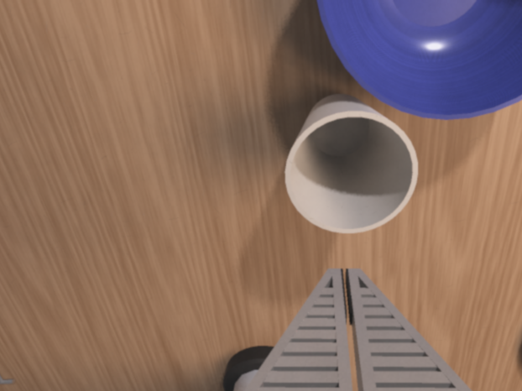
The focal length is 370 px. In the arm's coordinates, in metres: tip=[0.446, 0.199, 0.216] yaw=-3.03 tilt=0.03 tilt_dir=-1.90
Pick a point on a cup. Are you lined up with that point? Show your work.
Cup: at (350, 167)
Where the gripper would land: (325, 129)
Error right in the picture ≈ 0.018 m
Error up in the picture ≈ -0.024 m
Picture right, in the arm's axes = (cos(yaw), sin(yaw)) = (cos(-3.03), sin(-3.03)) = (-0.994, -0.111)
Picture up, in the arm's axes = (-sin(yaw), cos(yaw)) = (0.111, -0.994)
Move = error right × picture right + error up × picture up = 0.018 × (-0.994, -0.111) + (-0.024) × (0.111, -0.994) = (-0.021, 0.022) m
New position = tip + move = (0.446, 0.199) + (-0.021, 0.022) = (0.425, 0.221) m
Length of the move = √((-0.021)² + 0.022²) = 0.030 m
Lined up (within 0.02 m)? 0.030 ≥ 0.02, so no
